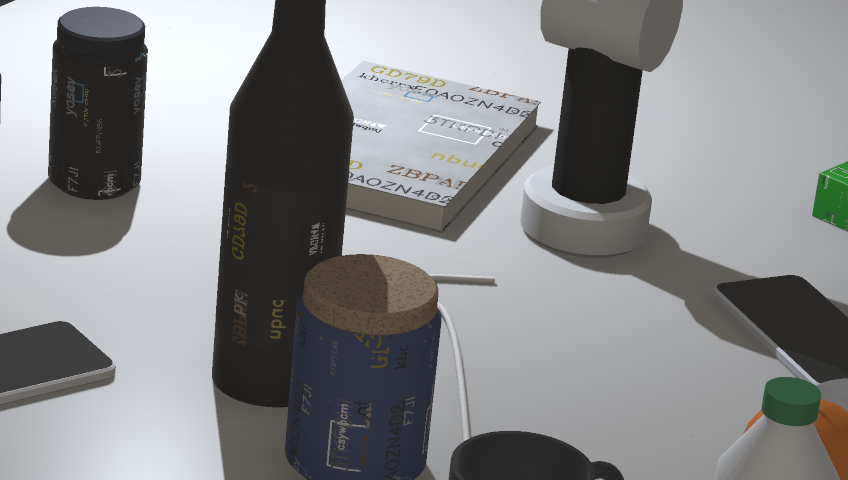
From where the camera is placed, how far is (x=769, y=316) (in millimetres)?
1916

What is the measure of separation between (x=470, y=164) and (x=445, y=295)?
0.575 feet

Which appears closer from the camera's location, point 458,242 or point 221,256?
point 221,256

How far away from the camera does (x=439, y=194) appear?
201.2cm

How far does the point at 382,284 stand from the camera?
5.415ft

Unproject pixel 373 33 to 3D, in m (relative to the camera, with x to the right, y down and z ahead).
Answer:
(-0.042, -0.172, 2.337)

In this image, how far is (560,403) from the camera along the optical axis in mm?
1795

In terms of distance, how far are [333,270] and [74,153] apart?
1.254 feet

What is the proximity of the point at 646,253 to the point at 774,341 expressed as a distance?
15.6 centimetres

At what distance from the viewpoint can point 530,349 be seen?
73.14 inches

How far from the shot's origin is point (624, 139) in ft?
6.484

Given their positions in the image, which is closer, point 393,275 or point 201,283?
point 393,275

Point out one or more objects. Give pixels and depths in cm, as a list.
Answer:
- jar (363, 370): 162.8 cm

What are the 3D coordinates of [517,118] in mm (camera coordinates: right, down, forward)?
(72, -93, 2149)

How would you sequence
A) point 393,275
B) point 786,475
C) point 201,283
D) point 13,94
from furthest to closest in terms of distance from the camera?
point 13,94 → point 201,283 → point 393,275 → point 786,475

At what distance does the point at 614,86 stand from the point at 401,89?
27.3 centimetres

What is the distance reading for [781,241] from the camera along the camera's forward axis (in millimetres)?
2045

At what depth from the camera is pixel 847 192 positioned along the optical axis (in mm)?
2060
